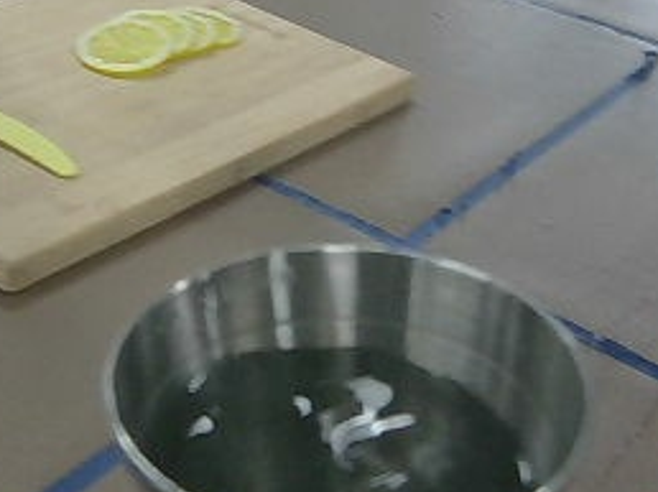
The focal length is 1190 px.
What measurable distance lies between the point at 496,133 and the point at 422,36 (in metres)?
0.158

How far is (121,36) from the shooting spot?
0.749 m

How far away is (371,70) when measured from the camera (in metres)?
0.760

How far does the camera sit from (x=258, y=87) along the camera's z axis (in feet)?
2.341

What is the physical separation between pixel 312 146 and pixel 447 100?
143mm

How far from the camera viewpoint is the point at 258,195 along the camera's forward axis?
24.90 inches

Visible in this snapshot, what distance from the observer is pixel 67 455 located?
0.456m

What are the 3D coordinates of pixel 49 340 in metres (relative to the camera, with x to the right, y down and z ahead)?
(-0.121, 0.041, 0.513)

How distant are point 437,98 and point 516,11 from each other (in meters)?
0.205

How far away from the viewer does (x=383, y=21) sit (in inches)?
35.23

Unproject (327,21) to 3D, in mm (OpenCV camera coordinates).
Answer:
(-1, -168, 880)

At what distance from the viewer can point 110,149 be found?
2.037ft

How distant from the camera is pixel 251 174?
633mm

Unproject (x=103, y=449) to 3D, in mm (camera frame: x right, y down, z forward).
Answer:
(-87, 78, 462)

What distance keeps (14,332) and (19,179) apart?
4.02 inches

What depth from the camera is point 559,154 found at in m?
0.741
